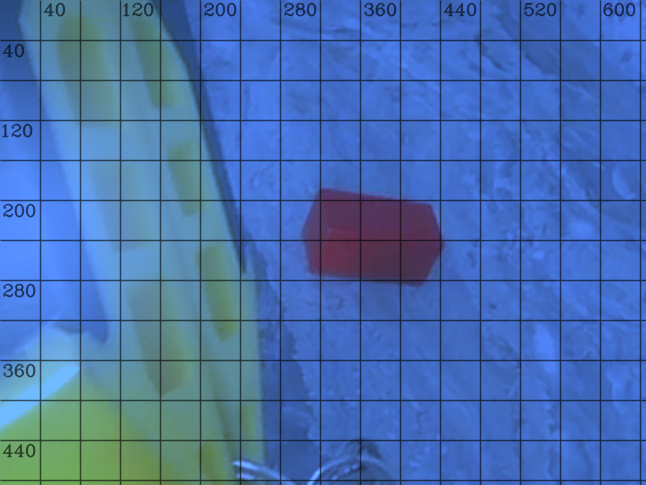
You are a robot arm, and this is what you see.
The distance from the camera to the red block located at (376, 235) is 41.1 centimetres.
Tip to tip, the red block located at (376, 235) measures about 6.7 centimetres.
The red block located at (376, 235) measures 4.1 centimetres across.
